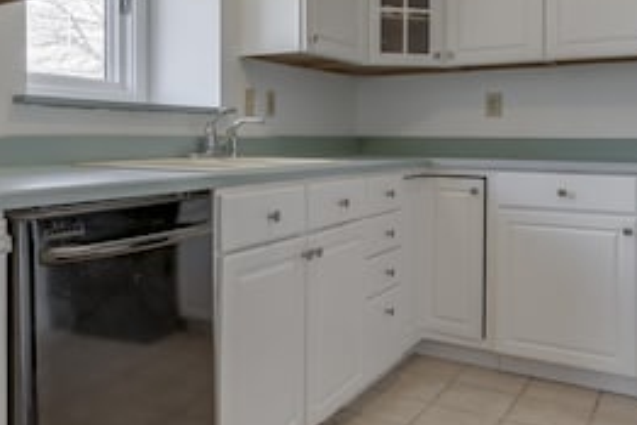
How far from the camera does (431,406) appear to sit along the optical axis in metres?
2.59

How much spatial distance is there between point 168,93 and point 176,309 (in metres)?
1.30

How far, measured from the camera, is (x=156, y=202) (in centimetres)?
144

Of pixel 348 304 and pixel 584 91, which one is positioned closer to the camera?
pixel 348 304

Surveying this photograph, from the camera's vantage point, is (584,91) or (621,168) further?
(584,91)

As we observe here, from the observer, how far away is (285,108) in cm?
307

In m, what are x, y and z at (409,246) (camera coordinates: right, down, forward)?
(0.35, 0.12, 2.82)

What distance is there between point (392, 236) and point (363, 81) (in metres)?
1.27

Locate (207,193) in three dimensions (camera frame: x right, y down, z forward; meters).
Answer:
(-0.26, -0.05, 1.59)

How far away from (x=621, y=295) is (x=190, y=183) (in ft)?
5.97

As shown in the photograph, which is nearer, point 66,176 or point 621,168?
point 66,176

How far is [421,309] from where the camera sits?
2.96m

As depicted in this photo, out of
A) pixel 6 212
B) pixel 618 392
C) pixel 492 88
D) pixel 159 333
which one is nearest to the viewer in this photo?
pixel 6 212

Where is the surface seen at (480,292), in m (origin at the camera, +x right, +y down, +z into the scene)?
(0.63, 0.30, 2.88)

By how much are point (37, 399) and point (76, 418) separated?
4.0 inches

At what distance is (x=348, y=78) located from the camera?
357 cm

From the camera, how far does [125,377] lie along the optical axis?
1364mm

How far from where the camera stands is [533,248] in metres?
2.78

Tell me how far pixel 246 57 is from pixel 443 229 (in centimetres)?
107

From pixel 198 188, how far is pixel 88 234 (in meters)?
0.34

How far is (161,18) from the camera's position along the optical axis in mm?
2568

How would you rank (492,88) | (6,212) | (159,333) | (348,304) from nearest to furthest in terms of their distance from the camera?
(6,212)
(159,333)
(348,304)
(492,88)

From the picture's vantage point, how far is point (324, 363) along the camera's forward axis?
7.07 feet
